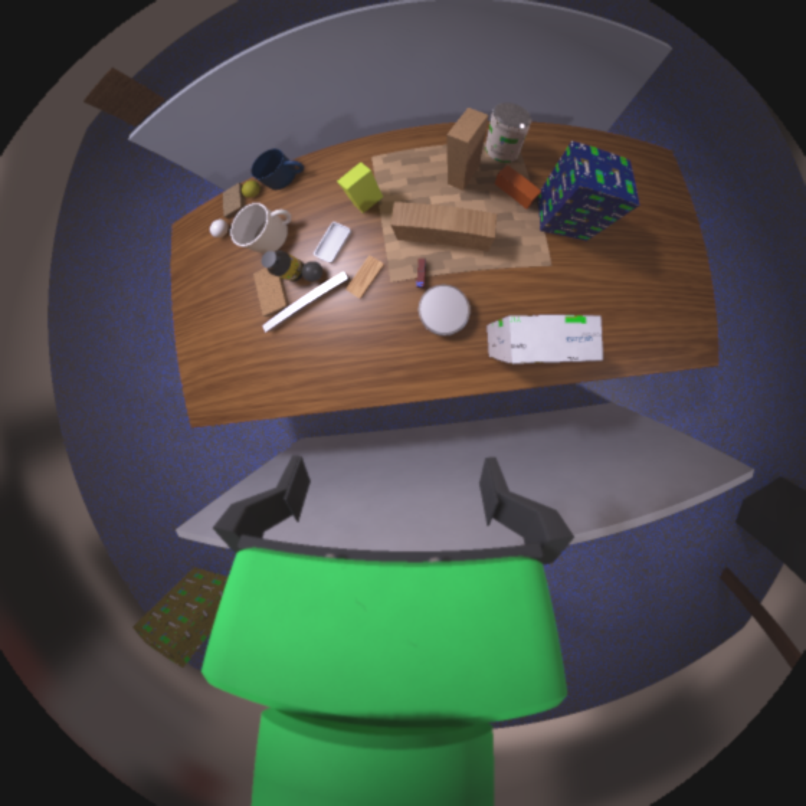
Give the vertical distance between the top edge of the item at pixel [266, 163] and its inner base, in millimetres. 64
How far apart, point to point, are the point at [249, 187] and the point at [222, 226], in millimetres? 104
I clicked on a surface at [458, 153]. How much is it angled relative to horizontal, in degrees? 90
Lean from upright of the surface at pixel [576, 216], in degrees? 0
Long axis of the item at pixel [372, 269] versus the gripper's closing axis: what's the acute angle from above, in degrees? 55
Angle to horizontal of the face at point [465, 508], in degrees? 90
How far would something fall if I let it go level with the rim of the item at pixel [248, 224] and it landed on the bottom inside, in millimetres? 76
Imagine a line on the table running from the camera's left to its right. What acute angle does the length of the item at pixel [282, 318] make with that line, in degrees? 27
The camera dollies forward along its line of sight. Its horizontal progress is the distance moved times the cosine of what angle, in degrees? 76
